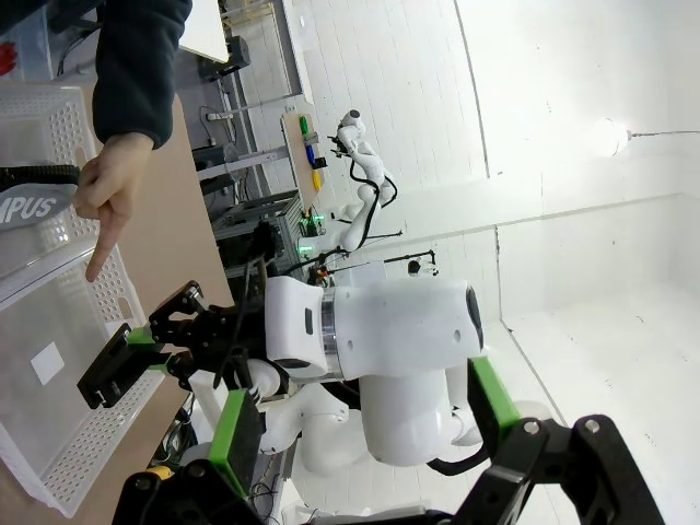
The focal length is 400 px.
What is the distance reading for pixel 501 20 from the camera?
3.029 meters

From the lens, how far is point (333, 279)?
8.939 ft

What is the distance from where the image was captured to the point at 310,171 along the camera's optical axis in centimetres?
263.1

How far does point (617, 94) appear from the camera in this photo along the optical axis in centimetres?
316.2

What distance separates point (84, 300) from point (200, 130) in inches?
111.47

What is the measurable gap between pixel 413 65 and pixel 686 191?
356.3 centimetres

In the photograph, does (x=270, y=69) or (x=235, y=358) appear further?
(x=270, y=69)

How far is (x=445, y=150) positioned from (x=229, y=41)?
220.1 cm

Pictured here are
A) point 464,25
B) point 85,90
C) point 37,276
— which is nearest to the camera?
point 37,276

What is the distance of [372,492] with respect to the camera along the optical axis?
270.2 cm

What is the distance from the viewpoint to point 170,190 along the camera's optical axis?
0.769m

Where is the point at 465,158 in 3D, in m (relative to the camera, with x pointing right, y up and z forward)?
(1.102, 1.062, 3.648)

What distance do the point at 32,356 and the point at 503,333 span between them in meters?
4.341

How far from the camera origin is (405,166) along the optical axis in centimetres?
372.7

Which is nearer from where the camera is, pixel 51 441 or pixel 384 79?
pixel 51 441

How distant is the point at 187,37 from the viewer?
891 millimetres

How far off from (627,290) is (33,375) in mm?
5257

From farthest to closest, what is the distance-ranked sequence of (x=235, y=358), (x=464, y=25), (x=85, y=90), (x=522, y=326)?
1. (x=522, y=326)
2. (x=464, y=25)
3. (x=85, y=90)
4. (x=235, y=358)

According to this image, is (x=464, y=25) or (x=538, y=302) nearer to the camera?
(x=464, y=25)

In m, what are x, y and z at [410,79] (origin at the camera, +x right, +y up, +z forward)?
(0.546, 1.737, 3.362)

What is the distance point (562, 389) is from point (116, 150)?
363.1 centimetres

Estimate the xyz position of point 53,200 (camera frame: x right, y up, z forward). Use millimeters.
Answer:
(-348, 78, 366)

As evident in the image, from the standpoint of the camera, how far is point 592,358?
326.0 centimetres
